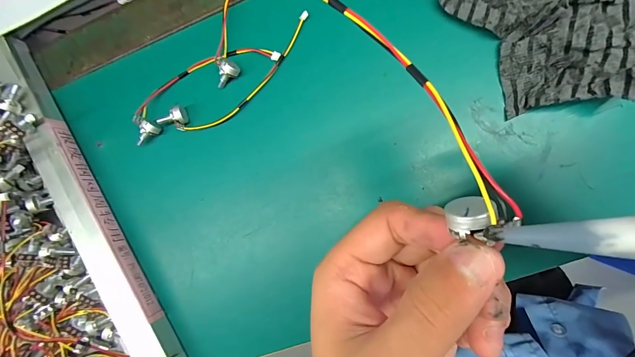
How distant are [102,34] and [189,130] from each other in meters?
0.14

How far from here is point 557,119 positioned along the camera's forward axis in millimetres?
219

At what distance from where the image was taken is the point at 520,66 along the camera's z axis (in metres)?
0.22

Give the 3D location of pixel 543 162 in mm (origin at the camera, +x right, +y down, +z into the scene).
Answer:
(175, -12, 223)

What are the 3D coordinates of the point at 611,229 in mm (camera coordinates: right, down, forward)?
(72, 13, 70)

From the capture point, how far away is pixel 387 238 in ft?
0.42

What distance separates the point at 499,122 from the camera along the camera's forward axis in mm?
227

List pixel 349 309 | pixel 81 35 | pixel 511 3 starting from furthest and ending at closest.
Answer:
pixel 81 35 > pixel 511 3 > pixel 349 309

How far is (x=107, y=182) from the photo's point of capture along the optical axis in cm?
29.2

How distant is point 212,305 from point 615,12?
0.38 meters

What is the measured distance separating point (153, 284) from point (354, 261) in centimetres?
23.0

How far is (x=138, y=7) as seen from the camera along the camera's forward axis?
0.942ft

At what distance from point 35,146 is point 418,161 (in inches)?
13.54

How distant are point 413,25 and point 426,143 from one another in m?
0.10

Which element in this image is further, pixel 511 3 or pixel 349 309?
pixel 511 3

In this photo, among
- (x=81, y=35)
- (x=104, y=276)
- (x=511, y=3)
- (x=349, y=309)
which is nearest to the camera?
(x=349, y=309)

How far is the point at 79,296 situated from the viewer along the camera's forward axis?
0.873 feet

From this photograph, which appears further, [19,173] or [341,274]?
[19,173]

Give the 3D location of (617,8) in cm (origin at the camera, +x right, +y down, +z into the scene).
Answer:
(20.0, -11.4, 18.8)

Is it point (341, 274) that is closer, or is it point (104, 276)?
point (341, 274)

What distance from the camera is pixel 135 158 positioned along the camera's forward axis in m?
0.28

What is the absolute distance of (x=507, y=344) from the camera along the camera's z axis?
0.853 feet

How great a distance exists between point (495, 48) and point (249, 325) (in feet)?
1.00
